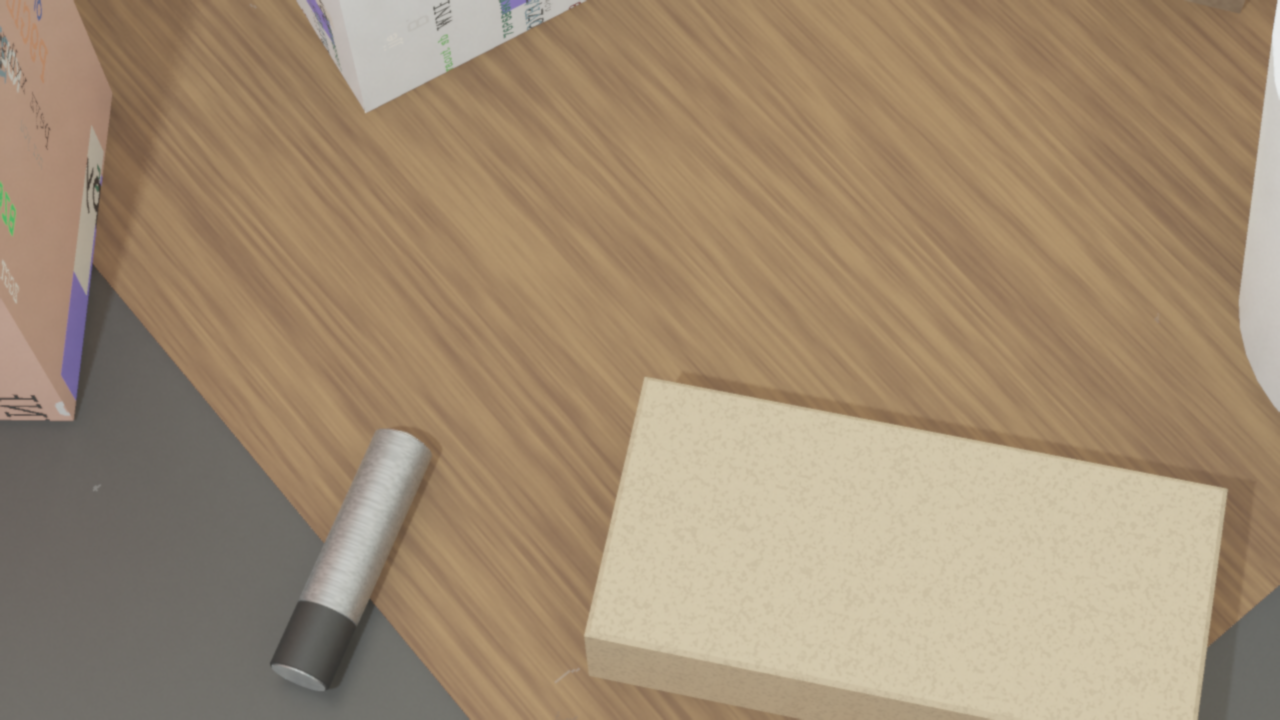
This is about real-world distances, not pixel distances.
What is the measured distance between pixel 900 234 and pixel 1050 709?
9.7 cm

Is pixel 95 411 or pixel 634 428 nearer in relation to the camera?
pixel 634 428

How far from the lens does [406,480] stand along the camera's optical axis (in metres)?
0.418

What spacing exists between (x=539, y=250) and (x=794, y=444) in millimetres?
67

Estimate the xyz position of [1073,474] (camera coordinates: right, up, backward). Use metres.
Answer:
(0.069, -0.018, -0.401)

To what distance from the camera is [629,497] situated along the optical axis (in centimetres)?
40.0

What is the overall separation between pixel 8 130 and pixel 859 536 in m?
0.147

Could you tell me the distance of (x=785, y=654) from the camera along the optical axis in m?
0.389

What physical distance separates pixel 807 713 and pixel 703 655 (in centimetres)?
2.5

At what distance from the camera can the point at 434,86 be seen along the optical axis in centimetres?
45.7

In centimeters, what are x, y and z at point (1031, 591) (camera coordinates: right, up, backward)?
(6.1, -3.6, -39.3)

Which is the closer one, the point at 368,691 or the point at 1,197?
the point at 1,197

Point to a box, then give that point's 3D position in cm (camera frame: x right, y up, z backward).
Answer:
(896, 571), at (4.0, -3.3, -39.5)

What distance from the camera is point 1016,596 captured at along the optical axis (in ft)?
1.288

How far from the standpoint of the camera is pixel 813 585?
1.292 feet

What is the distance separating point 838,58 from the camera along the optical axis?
45.8 centimetres

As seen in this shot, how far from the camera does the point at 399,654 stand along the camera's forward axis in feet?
1.363

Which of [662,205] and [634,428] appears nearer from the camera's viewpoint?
[634,428]
